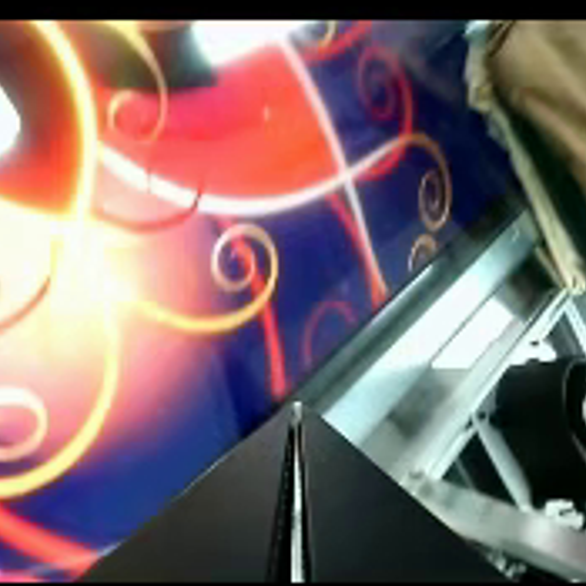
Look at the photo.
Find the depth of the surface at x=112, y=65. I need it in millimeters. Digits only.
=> 570
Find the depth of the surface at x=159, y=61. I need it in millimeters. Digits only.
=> 599
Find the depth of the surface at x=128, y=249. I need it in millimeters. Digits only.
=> 552
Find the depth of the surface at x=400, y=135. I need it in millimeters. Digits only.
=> 779
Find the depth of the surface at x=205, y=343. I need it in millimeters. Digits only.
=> 582
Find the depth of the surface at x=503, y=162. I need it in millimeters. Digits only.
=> 894
